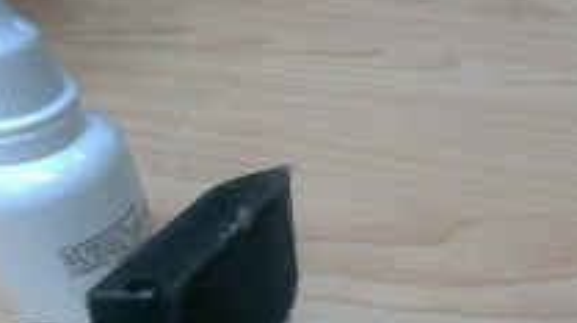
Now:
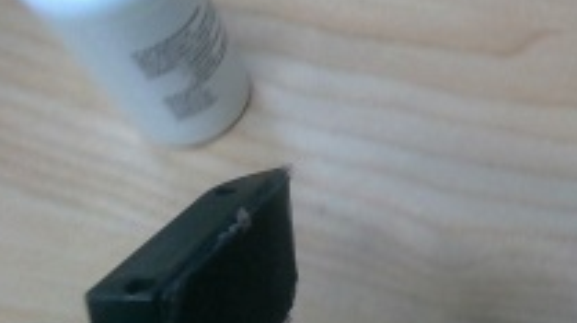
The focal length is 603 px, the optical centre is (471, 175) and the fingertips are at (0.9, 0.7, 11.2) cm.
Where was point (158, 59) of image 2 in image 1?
[87, 255]
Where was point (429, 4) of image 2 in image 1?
[356, 205]
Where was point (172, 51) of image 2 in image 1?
[103, 246]
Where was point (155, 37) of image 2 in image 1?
[87, 233]
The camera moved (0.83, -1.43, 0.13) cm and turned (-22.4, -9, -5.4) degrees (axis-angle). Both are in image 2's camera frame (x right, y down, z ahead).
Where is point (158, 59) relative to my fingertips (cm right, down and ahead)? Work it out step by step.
Same point in image 1: (87, 255)
Lens distortion: small
Corrected for the turn = (87, 255) rotated by (22.4, 9, 5.4) degrees = (204, -13)
Parallax in y = -13 - 59 = -72 px
Pixels from centre = -13 - 175 = -188 px
Depth = (focal length × move down - pixels from centre × move ahead) / parallax = (603 × (-1.43) - (-188) × 0.13) / (-72) = (-862.29 - (-24.44)) / (-72) = -837.85 / (-72) = 11.6 cm
Right of the camera = (x - centre x) × depth / focal length = (158 - 471) × 11.6 / 603 = -6.0 cm
Down from the camera = (y - centre y) × depth / focal length = (59 - 175) × 11.6 / 603 = -2.2 cm
Offset = (right, down, depth) - fingertips = (-6.0, -2.2, 11.6) - (0.9, 0.7, 11.2) = (-6.9, -2.9, 0.4) cm
Is that point where the fingertips would close? no
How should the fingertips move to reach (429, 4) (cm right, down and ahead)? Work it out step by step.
Same point in image 1: (356, 205)
Lens distortion: small
Corrected for the turn = (356, 205) rotated by (22.4, 9, 5.4) degrees = (458, -45)
Parallax in y = -45 - 4 = -49 px
Pixels from centre = -45 - 175 = -220 px
Depth = (focal length × move down - pixels from centre × move ahead) / parallax = (603 × (-1.43) - (-220) × 0.13) / (-49) = (-862.29 - (-28.6)) / (-49) = -833.69 / (-49) = 17.0 cm
Right of the camera = (x - centre x) × depth / focal length = (429 - 471) × 17.0 / 603 = -1.2 cm
Down from the camera = (y - centre y) × depth / focal length = (4 - 175) × 17.0 / 603 = -4.8 cm
Offset = (right, down, depth) - fingertips = (-1.2, -4.8, 17.0) - (0.9, 0.7, 11.2) = (-2.1, -5.5, 5.8) cm
Is that point where the fingertips would close? no
